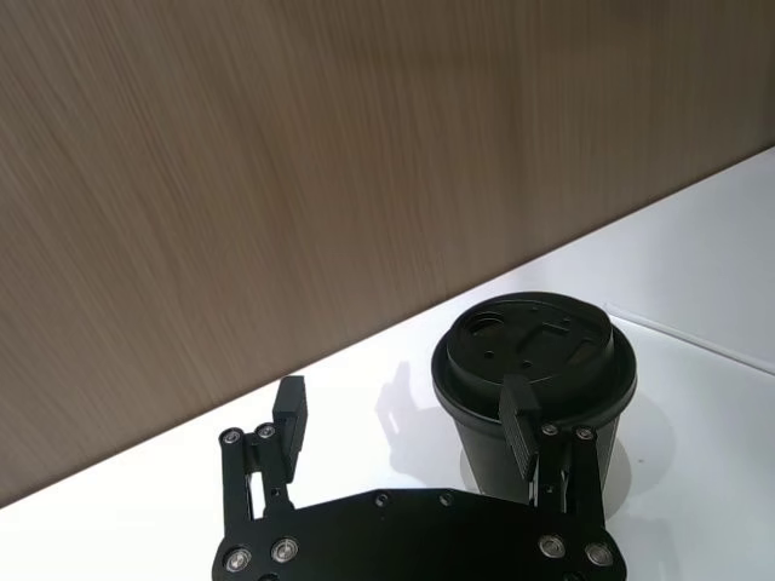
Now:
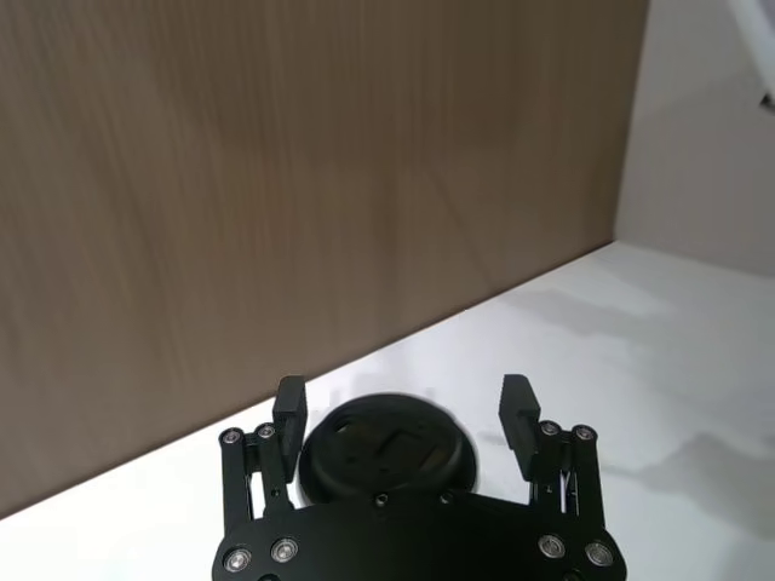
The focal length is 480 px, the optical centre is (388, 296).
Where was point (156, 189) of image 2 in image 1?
[278, 109]
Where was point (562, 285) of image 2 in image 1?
[731, 188]
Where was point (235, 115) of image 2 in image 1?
[346, 21]
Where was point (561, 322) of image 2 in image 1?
[731, 229]
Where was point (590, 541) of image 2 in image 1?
on the gripper
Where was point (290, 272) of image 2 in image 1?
[413, 189]
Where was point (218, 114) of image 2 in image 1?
[329, 22]
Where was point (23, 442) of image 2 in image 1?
[192, 358]
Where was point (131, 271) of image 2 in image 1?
[263, 195]
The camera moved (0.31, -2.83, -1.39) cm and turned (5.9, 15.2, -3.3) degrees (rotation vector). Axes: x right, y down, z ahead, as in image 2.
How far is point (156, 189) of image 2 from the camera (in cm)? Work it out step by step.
In image 1: (278, 109)
Lens distortion: small
With the camera's turn undone = (278, 109) rotated by (-5.9, -15.2, 3.3) degrees = (150, 139)
Shift in y = 139 - 189 = -50 px
Pixels from centre = 139 - 296 = -157 px
Depth = (focal length * move down - pixels from centre * move ahead) / shift = (480 * (-2.83) - (-157) * (-1.39)) / (-50) = (-1358.4 - 218.23) / (-50) = -1576.63 / (-50) = 31.5 cm
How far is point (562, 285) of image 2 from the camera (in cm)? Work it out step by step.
In image 1: (731, 188)
Lens distortion: small
With the camera's turn undone = (731, 188) rotated by (-5.9, -15.2, 3.3) degrees = (566, 263)
Shift in y = 263 - 285 = -22 px
Pixels from centre = 263 - 296 = -33 px
Depth = (focal length * move down - pixels from centre * move ahead) / shift = (480 * (-2.83) - (-33) * (-1.39)) / (-22) = (-1358.4 - 45.87) / (-22) = -1404.27 / (-22) = 63.8 cm
